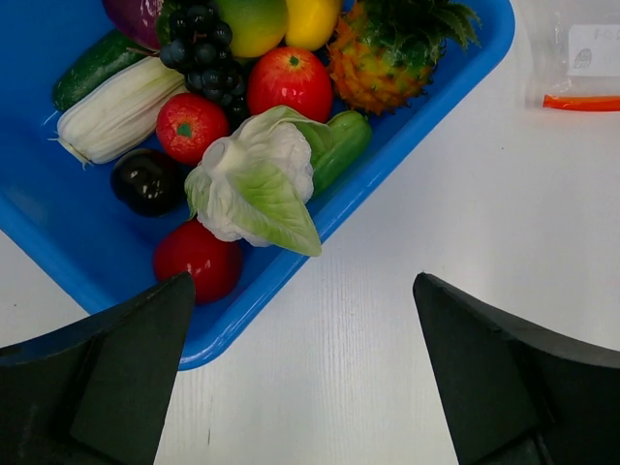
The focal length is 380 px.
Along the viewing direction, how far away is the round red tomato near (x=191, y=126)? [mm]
323 millimeters

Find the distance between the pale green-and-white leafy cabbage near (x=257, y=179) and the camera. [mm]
262 millimeters

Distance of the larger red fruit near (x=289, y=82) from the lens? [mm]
323 millimeters

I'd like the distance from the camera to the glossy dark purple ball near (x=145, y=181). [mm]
327 millimeters

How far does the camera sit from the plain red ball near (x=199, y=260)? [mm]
305 millimeters

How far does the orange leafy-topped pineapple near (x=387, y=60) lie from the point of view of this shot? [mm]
307 millimeters

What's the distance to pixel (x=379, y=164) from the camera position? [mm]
278 millimeters

